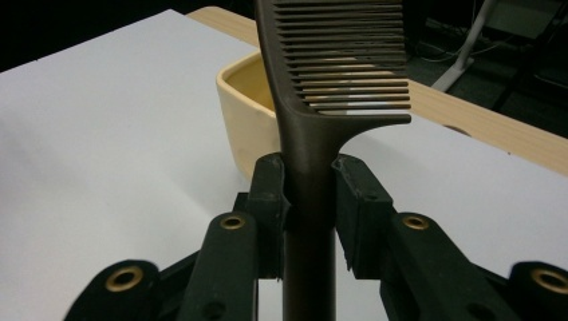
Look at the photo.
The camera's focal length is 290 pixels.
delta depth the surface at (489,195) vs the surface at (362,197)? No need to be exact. 8 inches
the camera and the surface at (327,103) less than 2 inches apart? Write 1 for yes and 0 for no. 0
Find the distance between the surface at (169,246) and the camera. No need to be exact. 10 inches
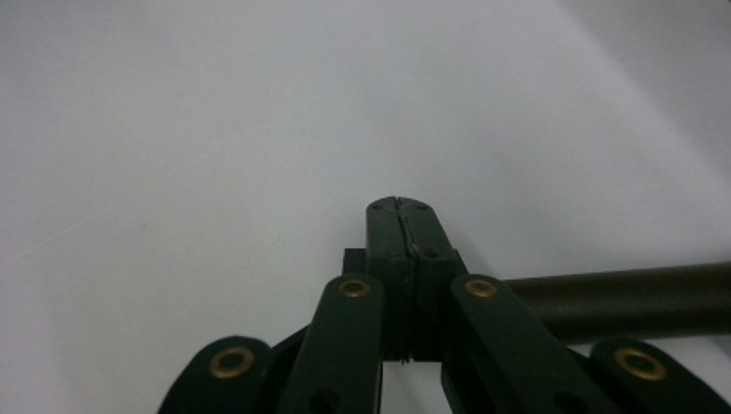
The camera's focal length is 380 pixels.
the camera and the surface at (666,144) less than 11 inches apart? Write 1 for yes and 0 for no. 1
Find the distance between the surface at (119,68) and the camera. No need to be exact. 6 inches
